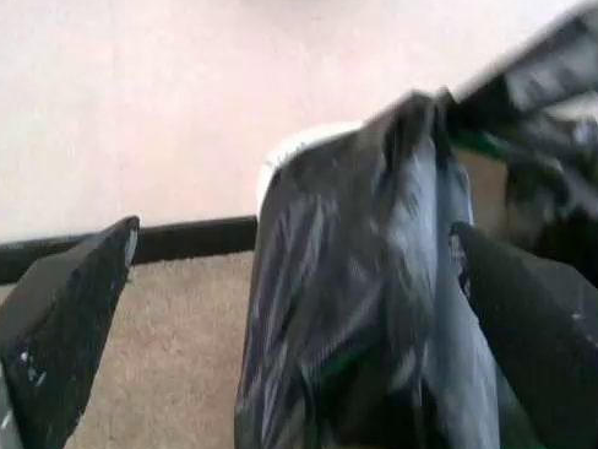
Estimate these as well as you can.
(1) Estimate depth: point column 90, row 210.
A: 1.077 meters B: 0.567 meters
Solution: B: 0.567 meters
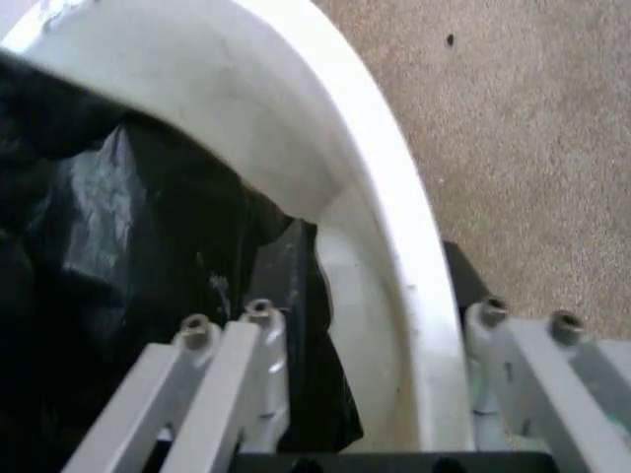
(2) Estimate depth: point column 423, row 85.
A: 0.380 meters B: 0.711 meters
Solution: A: 0.380 meters
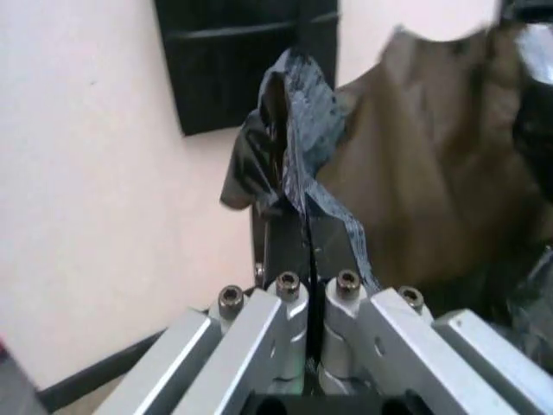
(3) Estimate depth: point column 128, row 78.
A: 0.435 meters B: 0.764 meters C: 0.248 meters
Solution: A: 0.435 meters
